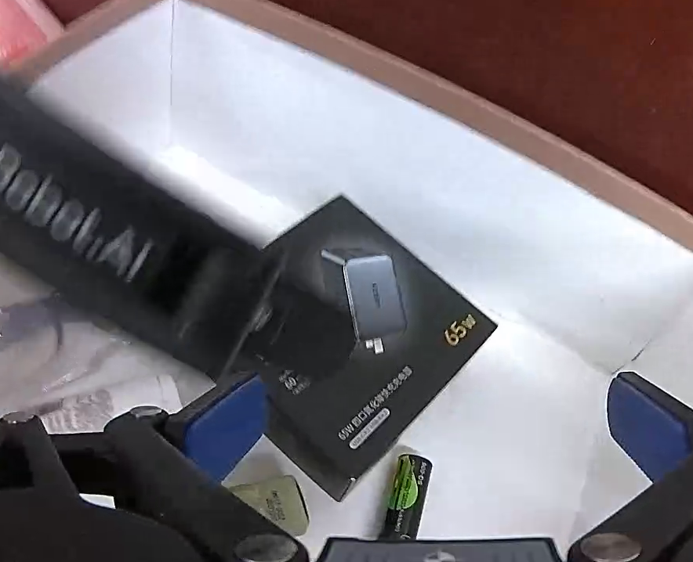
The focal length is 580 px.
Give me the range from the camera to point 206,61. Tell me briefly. Roughly 33.2cm.
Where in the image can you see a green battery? 404,494
